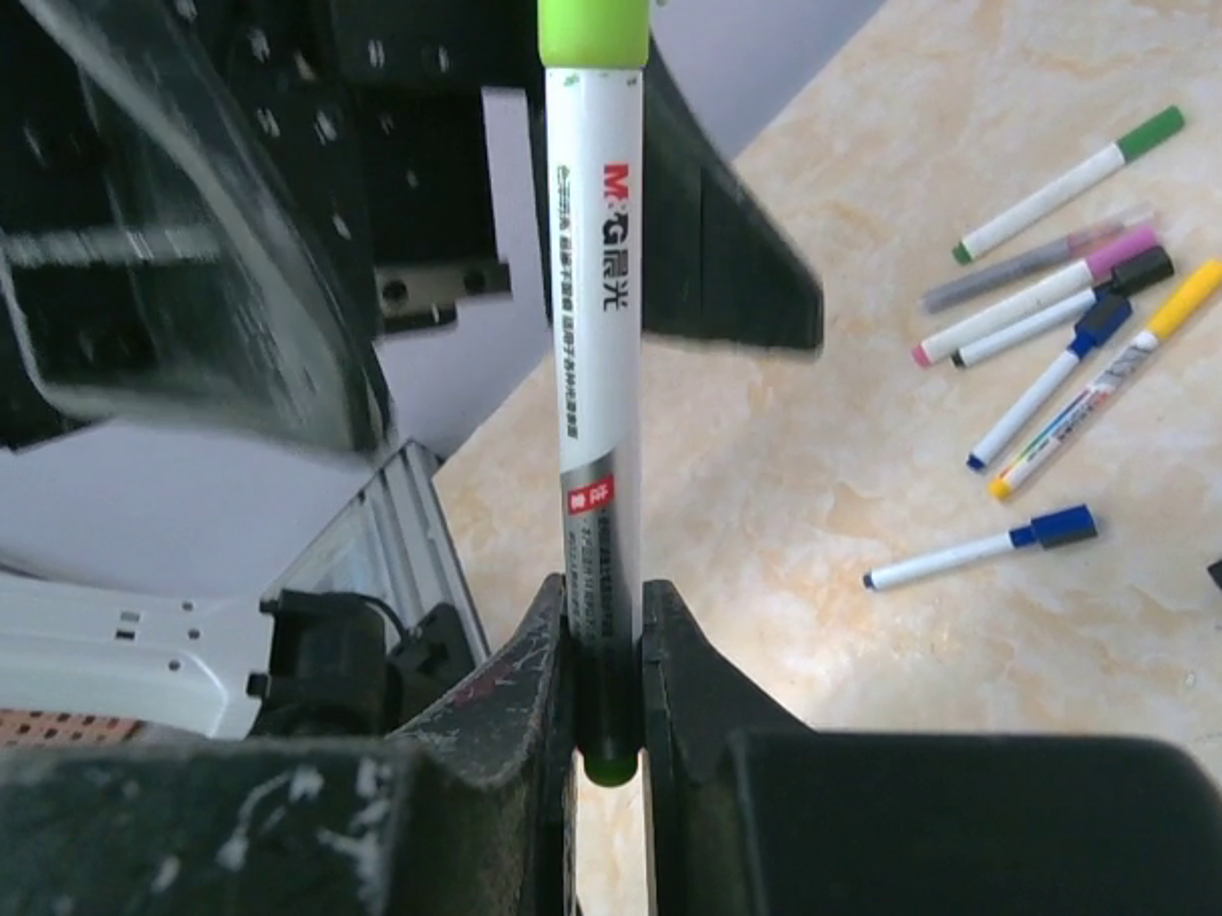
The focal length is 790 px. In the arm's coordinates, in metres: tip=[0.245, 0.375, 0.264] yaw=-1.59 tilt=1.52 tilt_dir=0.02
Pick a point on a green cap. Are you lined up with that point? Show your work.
Green cap: at (580, 31)
Where the gripper would land if lowered vertically: (620, 596)
Offset right in the image ≈ 0.054 m (as if seen from straight overhead; perspective puts the point's pixel left of the landing spot)
Offset up in the image ≈ 0.008 m
Image right, in the arm's axes = (cos(yaw), sin(yaw)) = (cos(-1.59), sin(-1.59)) = (-0.019, -1.000)
Image up, in the arm's axes = (-sin(yaw), cos(yaw)) = (1.000, -0.019)
Move = offset right × image right + offset up × image up = 0.054 × (-0.019, -1.000) + 0.008 × (1.000, -0.019) = (0.007, -0.054) m
Goal = tip + move = (0.245, 0.375) + (0.007, -0.054) = (0.252, 0.321) m
Length of the move = √(0.007² + (-0.054)²) = 0.054 m
Lined up (within 0.02 m)? 0.054 ≥ 0.02, so no
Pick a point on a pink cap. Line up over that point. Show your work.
Pink cap: at (1138, 240)
Where the gripper would land if lowered vertically: (620, 596)
Offset right in the image ≈ 0.142 m
Offset up in the image ≈ 0.247 m
Image right, in the arm's axes = (cos(yaw), sin(yaw)) = (cos(-1.59), sin(-1.59)) = (-0.019, -1.000)
Image up, in the arm's axes = (-sin(yaw), cos(yaw)) = (1.000, -0.019)
Move = offset right × image right + offset up × image up = 0.142 × (-0.019, -1.000) + 0.247 × (1.000, -0.019) = (0.244, -0.147) m
Goal = tip + move = (0.245, 0.375) + (0.244, -0.147) = (0.489, 0.228) m
Length of the move = √(0.244² + (-0.147)²) = 0.285 m
Already lined up (within 0.02 m)? 0.285 ≥ 0.02, so no
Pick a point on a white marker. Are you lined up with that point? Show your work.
White marker: at (1072, 524)
Where the gripper would land if lowered vertically: (620, 596)
Offset right in the image ≈ 0.071 m
Offset up in the image ≈ 0.114 m
Image right, in the arm's axes = (cos(yaw), sin(yaw)) = (cos(-1.59), sin(-1.59)) = (-0.019, -1.000)
Image up, in the arm's axes = (-sin(yaw), cos(yaw)) = (1.000, -0.019)
Move = offset right × image right + offset up × image up = 0.071 × (-0.019, -1.000) + 0.114 × (1.000, -0.019) = (0.113, -0.073) m
Goal = tip + move = (0.245, 0.375) + (0.113, -0.073) = (0.358, 0.302) m
Length of the move = √(0.113² + (-0.073)²) = 0.135 m
Lined up (within 0.02 m)? 0.135 ≥ 0.02, so no
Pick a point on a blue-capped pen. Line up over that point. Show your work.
Blue-capped pen: at (1112, 311)
Where the gripper would land if lowered vertically: (620, 596)
Offset right in the image ≈ 0.120 m
Offset up in the image ≈ 0.212 m
Image right, in the arm's axes = (cos(yaw), sin(yaw)) = (cos(-1.59), sin(-1.59)) = (-0.019, -1.000)
Image up, in the arm's axes = (-sin(yaw), cos(yaw)) = (1.000, -0.019)
Move = offset right × image right + offset up × image up = 0.120 × (-0.019, -1.000) + 0.212 × (1.000, -0.019) = (0.210, -0.124) m
Goal = tip + move = (0.245, 0.375) + (0.210, -0.124) = (0.455, 0.251) m
Length of the move = √(0.210² + (-0.124)²) = 0.244 m
Already lined up (within 0.02 m)? 0.244 ≥ 0.02, so no
